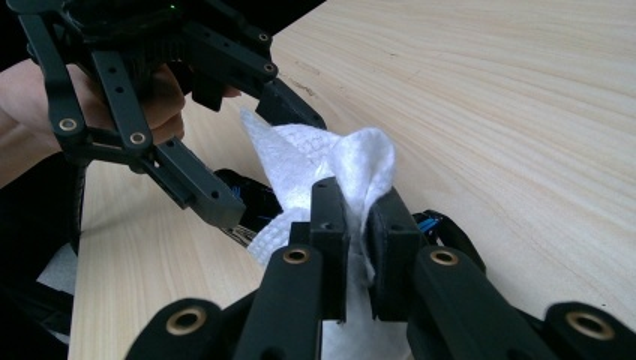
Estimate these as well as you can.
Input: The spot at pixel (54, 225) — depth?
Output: 1.144 metres.
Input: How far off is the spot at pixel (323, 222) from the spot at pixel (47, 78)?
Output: 0.123 metres.
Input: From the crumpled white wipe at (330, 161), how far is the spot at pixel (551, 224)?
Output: 0.121 metres.
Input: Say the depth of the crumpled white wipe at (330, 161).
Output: 0.104 metres.
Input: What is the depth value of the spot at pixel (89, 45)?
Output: 0.133 metres.
